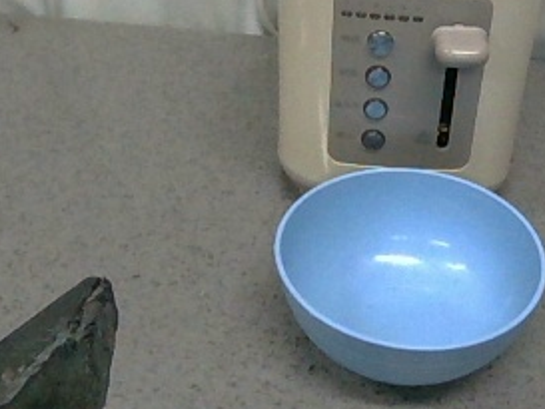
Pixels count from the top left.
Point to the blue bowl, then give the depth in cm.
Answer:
(412,274), 46 cm
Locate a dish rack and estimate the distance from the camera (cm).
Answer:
not in this picture
